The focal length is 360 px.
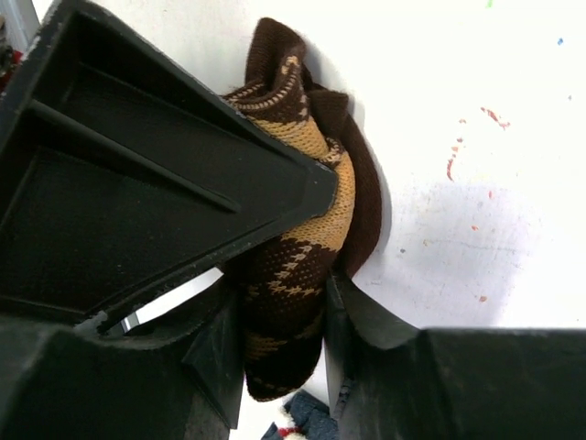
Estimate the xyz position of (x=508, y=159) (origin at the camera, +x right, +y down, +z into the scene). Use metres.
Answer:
(0.059, -0.016, 0.101)

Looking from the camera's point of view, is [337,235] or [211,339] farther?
[337,235]

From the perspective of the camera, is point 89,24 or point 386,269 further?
point 386,269

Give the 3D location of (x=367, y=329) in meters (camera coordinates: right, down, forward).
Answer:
(0.014, 0.023, 0.074)

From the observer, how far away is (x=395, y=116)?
0.11 metres

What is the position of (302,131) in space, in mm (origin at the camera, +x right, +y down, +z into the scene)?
(1, -25, 105)

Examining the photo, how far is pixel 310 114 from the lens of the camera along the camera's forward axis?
0.357 ft

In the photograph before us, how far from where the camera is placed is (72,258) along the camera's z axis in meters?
0.07

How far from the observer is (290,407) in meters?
0.21

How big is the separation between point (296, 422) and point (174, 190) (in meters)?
0.18

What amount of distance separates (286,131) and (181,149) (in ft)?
0.10

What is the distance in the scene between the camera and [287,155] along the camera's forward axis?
0.10m

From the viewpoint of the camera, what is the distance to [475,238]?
4.57 inches

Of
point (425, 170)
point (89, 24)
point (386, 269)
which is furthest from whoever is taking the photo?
point (386, 269)

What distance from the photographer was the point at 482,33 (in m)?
0.09

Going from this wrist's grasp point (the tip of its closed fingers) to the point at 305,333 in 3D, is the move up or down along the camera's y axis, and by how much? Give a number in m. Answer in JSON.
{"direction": "down", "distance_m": 0.020}

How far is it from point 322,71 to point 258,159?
4.1 centimetres

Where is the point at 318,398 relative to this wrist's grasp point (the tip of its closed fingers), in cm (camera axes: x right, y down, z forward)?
(1.6, 8.5, 5.8)

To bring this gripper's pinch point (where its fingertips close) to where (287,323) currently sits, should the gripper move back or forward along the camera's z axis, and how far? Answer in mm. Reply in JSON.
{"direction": "back", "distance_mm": 34}

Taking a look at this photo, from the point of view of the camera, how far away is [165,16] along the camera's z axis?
0.14 metres

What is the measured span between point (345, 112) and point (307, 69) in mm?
20

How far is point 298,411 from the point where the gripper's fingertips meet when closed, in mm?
111

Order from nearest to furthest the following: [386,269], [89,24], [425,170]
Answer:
[89,24] < [425,170] < [386,269]

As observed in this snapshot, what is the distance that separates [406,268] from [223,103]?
0.09 m

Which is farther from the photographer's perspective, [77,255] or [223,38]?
[223,38]

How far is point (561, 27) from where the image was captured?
0.08 meters

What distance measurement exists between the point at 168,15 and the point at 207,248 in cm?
10.6
